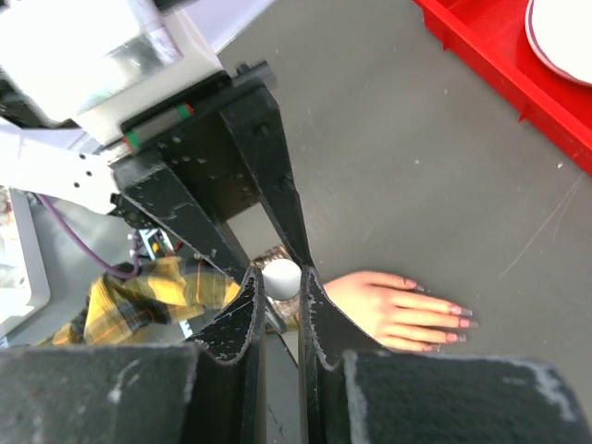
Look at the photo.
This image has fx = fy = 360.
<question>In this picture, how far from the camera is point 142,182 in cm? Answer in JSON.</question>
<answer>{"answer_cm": 14}</answer>
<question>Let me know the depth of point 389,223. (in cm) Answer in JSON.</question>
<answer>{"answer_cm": 48}</answer>
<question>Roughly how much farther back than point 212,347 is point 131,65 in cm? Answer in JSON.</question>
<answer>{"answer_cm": 2}</answer>
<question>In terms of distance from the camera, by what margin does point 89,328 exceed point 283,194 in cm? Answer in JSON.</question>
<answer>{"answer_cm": 32}</answer>
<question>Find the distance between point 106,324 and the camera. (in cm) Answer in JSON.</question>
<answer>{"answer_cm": 50}</answer>
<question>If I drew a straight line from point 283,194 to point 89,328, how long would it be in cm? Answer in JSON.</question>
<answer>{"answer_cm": 45}</answer>
